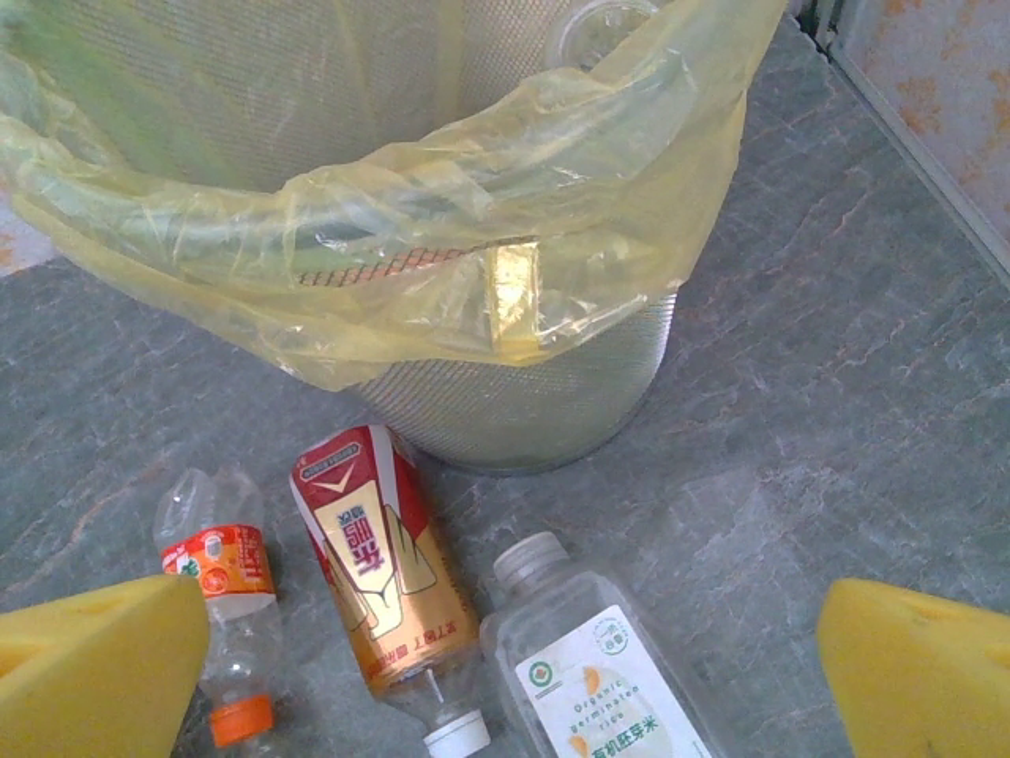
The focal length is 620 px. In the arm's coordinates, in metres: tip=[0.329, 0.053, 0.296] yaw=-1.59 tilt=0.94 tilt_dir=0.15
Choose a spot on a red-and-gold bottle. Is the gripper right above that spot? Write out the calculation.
Red-and-gold bottle: pixel (381, 577)
Going straight down, the gripper lands at: (619, 658)
Error right in the picture ≈ -0.119 m
Error up in the picture ≈ 0.038 m
Picture right, in the arm's axes = (cos(yaw), sin(yaw)) = (cos(-1.59), sin(-1.59)) = (-0.019, -1.000)
Picture up, in the arm's axes = (-sin(yaw), cos(yaw)) = (1.000, -0.019)
Move = error right × picture right + error up × picture up = -0.119 × (-0.019, -1.000) + 0.038 × (1.000, -0.019) = (0.040, 0.118) m
Goal = tip + move = (0.329, 0.053) + (0.040, 0.118) = (0.369, 0.171) m
Distance to move = √(0.040² + 0.118²) = 0.125 m
Lined up (within 0.02 m)? 0.125 ≥ 0.02, so no
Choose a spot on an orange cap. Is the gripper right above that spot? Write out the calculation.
Orange cap: pixel (242, 720)
Going straight down, the gripper lands at: (619, 658)
Error right in the picture ≈ -0.204 m
Error up in the picture ≈ -0.030 m
Picture right, in the arm's axes = (cos(yaw), sin(yaw)) = (cos(-1.59), sin(-1.59)) = (-0.019, -1.000)
Picture up, in the arm's axes = (-sin(yaw), cos(yaw)) = (1.000, -0.019)
Move = error right × picture right + error up × picture up = -0.204 × (-0.019, -1.000) + (-0.030) × (1.000, -0.019) = (-0.026, 0.205) m
Goal = tip + move = (0.329, 0.053) + (-0.026, 0.205) = (0.303, 0.258) m
Distance to move = √((-0.026)² + 0.205²) = 0.207 m
Lined up (within 0.02 m)? 0.207 ≥ 0.02, so no
